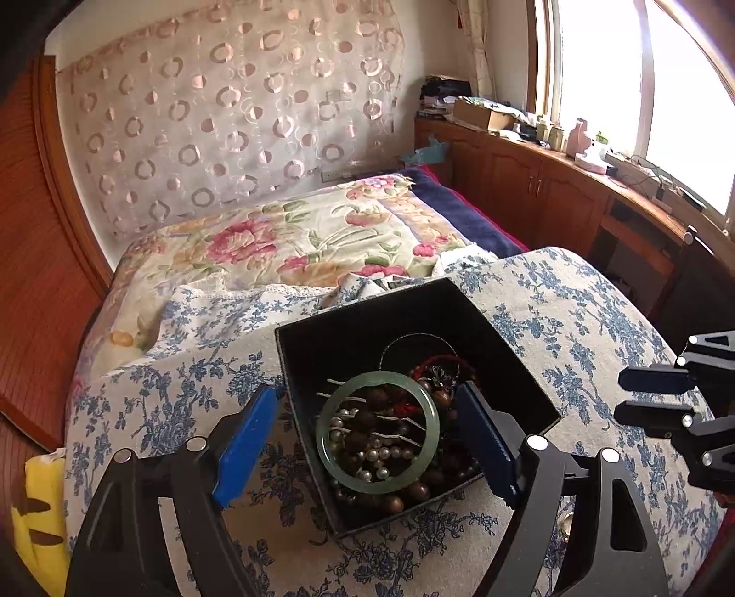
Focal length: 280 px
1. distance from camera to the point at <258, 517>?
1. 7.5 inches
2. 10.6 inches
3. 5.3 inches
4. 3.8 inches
3. 5.3 inches
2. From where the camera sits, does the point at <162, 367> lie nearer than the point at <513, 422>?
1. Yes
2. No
2. No
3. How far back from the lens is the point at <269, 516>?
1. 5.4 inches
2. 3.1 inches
1. 5.4 inches
